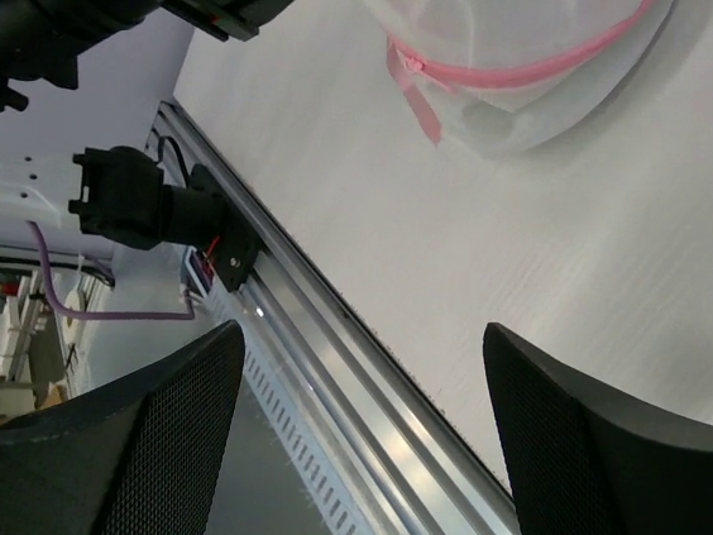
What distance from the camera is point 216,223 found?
0.55 m

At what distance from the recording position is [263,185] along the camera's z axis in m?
0.52

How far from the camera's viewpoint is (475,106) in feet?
0.85

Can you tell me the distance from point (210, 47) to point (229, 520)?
1.880ft

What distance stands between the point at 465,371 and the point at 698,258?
14.1cm

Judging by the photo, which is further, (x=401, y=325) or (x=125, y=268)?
(x=125, y=268)

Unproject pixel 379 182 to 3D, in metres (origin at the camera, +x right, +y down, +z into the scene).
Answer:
(0.018, -0.066, 0.386)

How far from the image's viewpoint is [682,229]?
8.91 inches

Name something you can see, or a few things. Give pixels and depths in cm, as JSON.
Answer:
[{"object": "aluminium rail", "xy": [343, 387], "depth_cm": 38.9}, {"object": "zipper", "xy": [559, 68], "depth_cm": 21.8}, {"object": "bag", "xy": [521, 46], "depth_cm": 20.8}, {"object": "bench", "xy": [621, 248], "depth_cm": 24.6}]

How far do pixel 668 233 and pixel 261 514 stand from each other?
0.40 metres

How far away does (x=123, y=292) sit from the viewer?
31.75 inches

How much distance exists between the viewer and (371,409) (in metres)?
0.36

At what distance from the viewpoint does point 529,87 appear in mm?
224

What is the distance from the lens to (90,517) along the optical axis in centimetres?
7.0

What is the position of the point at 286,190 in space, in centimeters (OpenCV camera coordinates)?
(-6.8, -7.5, 48.2)

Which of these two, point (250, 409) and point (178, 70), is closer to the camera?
point (250, 409)

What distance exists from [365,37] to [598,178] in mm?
250

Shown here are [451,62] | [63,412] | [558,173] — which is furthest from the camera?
[558,173]
